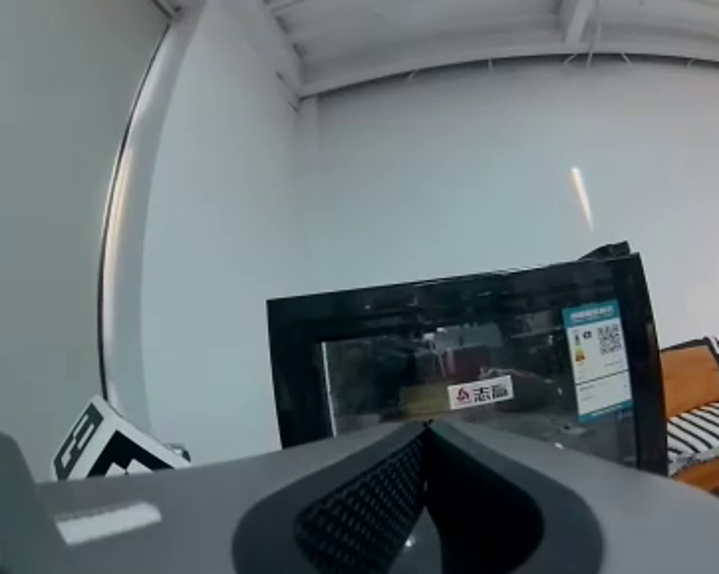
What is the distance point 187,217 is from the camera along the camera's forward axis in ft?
3.553

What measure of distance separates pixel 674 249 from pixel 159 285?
2457mm

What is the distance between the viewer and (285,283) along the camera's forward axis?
5.508ft

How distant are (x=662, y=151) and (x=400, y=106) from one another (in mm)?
1791

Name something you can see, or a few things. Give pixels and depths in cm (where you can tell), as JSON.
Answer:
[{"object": "blue-and-white label", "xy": [598, 340], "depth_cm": 23.7}, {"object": "black fridge", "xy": [390, 354]}]

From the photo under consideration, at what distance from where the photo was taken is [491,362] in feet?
0.897

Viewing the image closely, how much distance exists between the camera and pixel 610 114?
1.328m

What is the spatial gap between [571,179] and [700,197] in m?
0.923

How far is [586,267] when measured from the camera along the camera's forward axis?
24.7cm

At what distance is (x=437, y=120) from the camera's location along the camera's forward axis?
5.671 feet

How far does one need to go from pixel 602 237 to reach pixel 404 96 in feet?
5.203

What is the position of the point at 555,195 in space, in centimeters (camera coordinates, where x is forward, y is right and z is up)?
(142.7, 109.9, 52.9)

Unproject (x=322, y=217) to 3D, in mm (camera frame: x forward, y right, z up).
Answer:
(1910, -240, 439)

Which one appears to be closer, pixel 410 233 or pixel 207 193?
pixel 207 193

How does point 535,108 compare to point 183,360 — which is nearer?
point 183,360

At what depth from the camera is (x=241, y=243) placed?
1.370 m

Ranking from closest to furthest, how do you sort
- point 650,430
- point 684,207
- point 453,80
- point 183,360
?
point 650,430 < point 183,360 < point 684,207 < point 453,80

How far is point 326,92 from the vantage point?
2.060m
